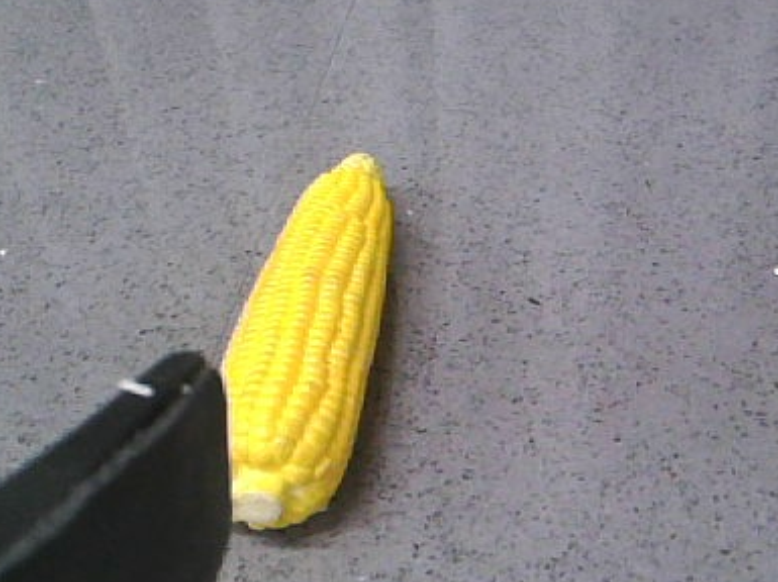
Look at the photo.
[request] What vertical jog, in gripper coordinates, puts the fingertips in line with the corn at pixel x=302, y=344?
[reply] 10.6 centimetres down
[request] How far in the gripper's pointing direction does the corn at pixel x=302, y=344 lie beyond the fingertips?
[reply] 18.6 centimetres
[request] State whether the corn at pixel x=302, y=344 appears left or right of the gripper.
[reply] left
